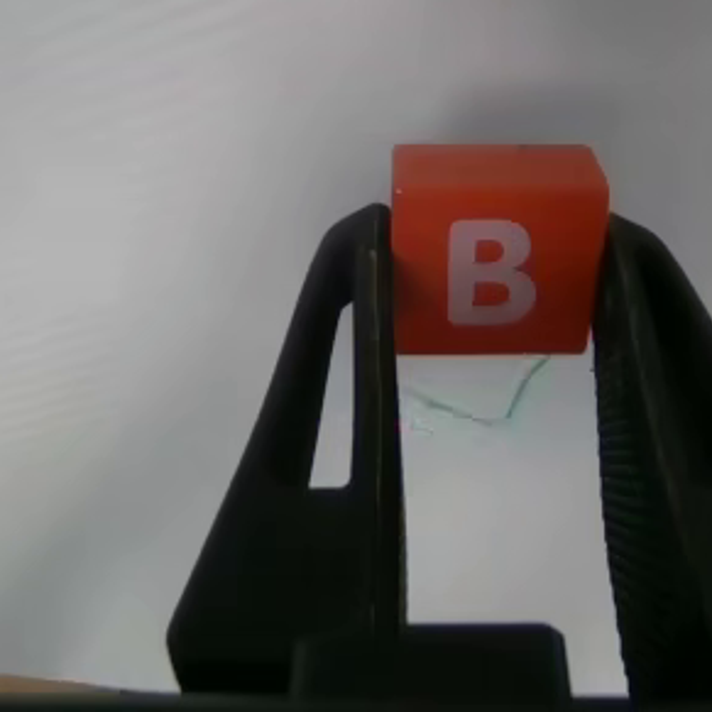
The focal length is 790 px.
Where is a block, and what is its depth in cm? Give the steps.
Location: (495, 206)
Opposite edges: (392, 249), (600, 249)
Apparent span = 600 - 392 = 208 px
Physical span ≈ 3.0 cm
Depth = focal length · physical span / apparent span = 790 · 3.0 / 208 = 11.4 cm
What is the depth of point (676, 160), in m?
0.172
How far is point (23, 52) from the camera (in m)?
0.163
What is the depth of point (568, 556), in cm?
25.0
